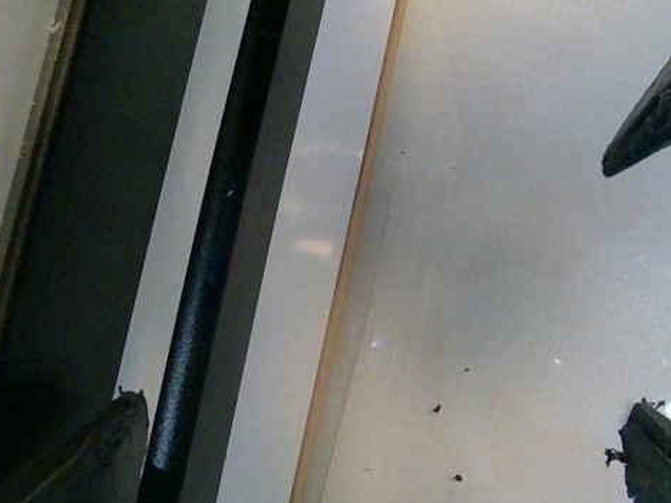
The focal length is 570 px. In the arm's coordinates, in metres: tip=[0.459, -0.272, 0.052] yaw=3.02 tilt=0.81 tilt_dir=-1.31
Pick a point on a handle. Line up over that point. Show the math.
Handle: pixel (208, 268)
Where the gripper would land: (471, 427)
Offset right in the picture ≈ -0.018 m
Offset up in the picture ≈ 0.023 m
Picture right, in the arm's axes = (cos(yaw), sin(yaw)) = (cos(3.02), sin(3.02)) = (-0.993, 0.121)
Picture up, in the arm's axes = (-sin(yaw), cos(yaw)) = (-0.121, -0.993)
Move = offset right × picture right + offset up × picture up = -0.018 × (-0.993, 0.121) + 0.023 × (-0.121, -0.993) = (0.015, -0.025) m
Target = tip + move = (0.459, -0.272) + (0.015, -0.025) = (0.474, -0.297) m
Length of the move = √(0.015² + (-0.025)²) = 0.029 m
Lined up to begin with (within 0.02 m)? 0.029 ≥ 0.02, so no
